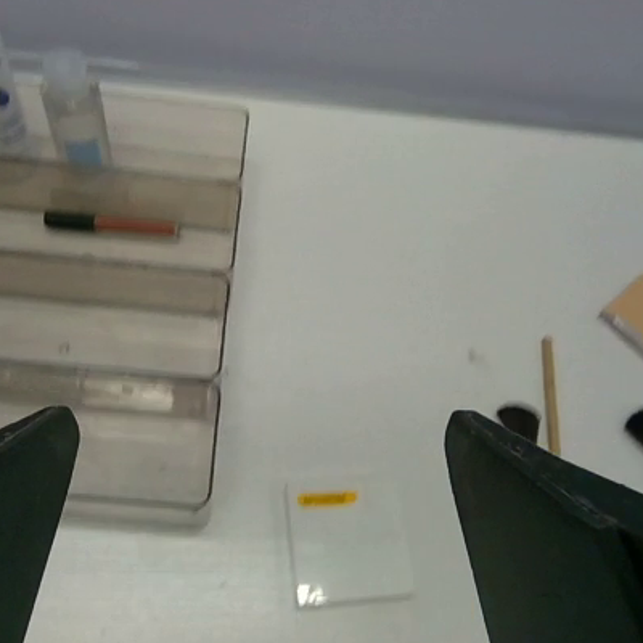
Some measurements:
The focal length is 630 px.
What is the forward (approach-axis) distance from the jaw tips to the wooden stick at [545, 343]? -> Around 236 mm
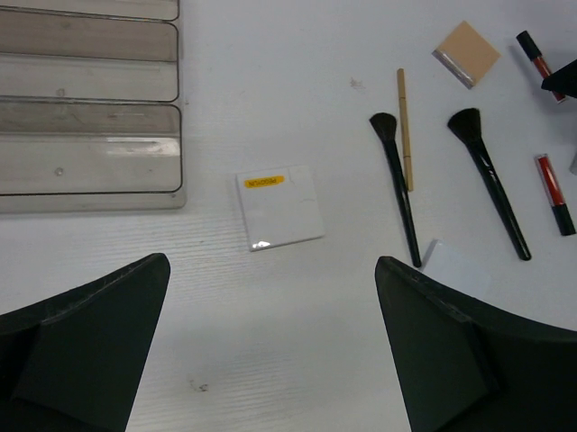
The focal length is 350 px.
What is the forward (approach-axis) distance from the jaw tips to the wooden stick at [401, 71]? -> Around 323 mm
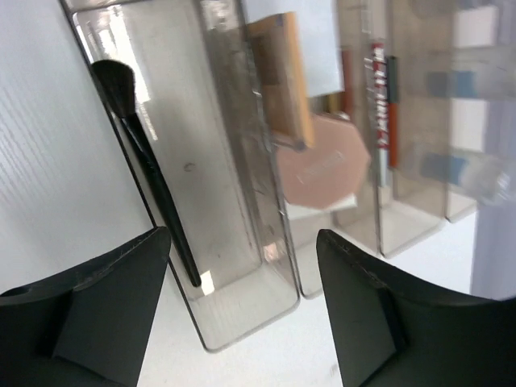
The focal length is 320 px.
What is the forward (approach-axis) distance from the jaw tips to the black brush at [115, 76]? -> Around 92 mm
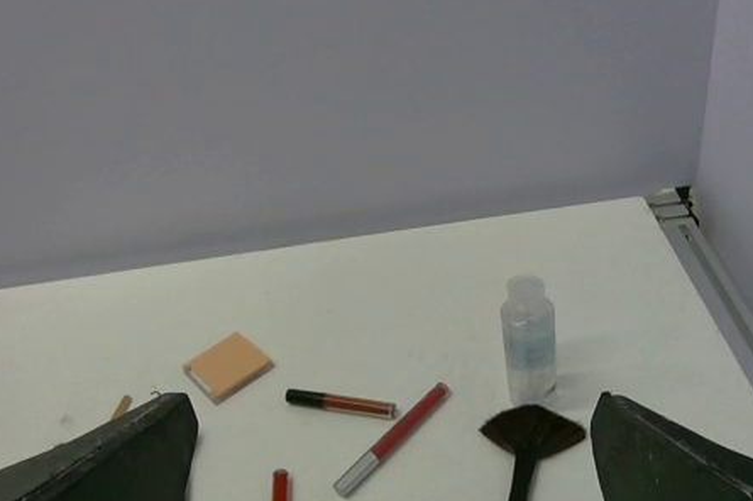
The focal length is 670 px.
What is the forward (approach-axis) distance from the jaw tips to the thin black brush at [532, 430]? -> Around 192 mm
